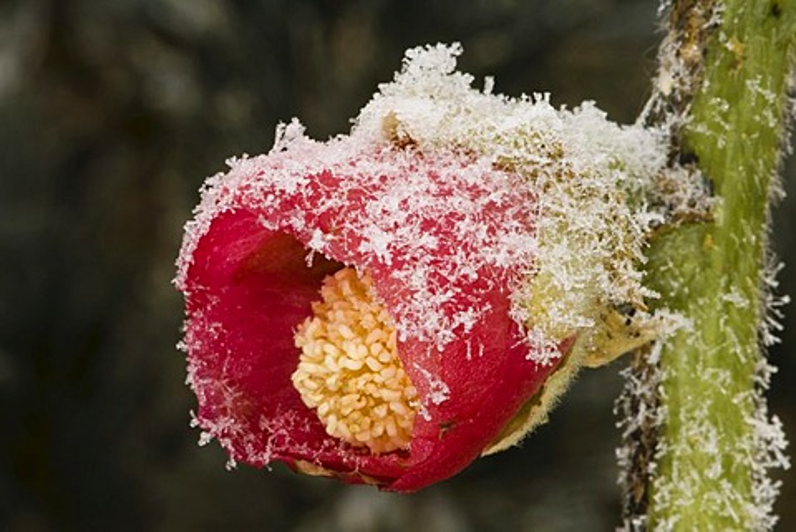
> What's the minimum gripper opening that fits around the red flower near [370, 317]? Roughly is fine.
38 millimetres
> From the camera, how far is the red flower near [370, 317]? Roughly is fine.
187 millimetres
